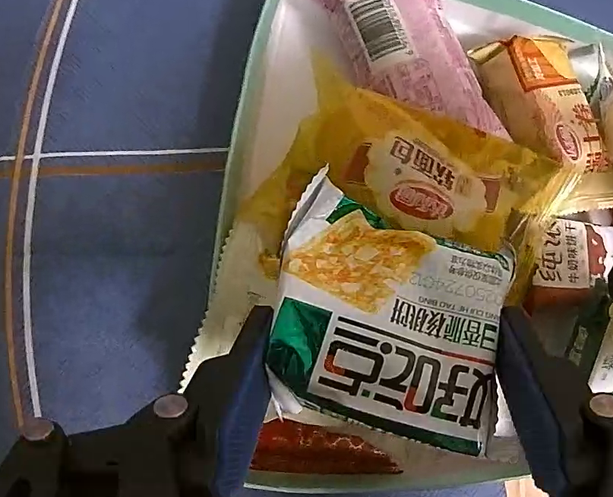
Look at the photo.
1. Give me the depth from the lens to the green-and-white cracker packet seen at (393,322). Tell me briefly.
About 10.3 cm.
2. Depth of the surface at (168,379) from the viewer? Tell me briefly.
I'd estimate 17.2 cm.
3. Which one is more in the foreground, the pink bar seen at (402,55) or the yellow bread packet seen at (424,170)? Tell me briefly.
Looks like the yellow bread packet.
